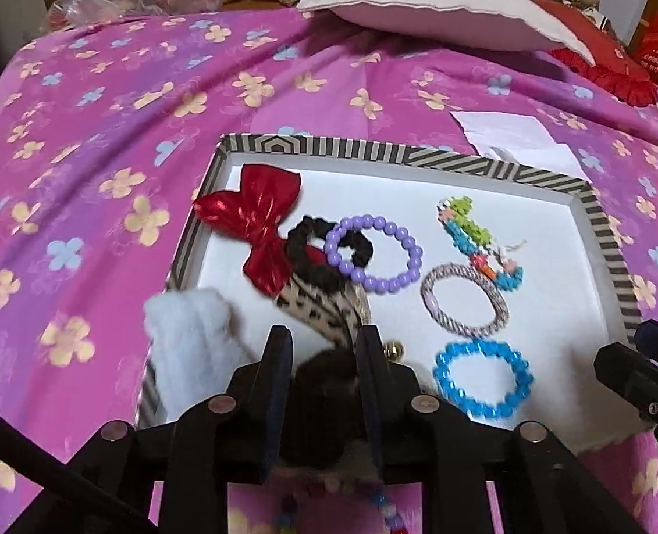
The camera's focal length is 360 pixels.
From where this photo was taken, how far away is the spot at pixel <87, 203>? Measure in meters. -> I'd say 0.264 m.
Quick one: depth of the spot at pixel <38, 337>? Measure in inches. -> It's roughly 7.8 in from the lens.
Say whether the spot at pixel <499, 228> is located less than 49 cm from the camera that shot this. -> yes
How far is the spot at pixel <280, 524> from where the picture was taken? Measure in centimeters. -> That's 16.2 cm.
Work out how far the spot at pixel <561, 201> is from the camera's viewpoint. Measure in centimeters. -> Close to 28.9 cm.
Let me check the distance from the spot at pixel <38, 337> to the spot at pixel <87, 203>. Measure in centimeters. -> approx 12.9 cm
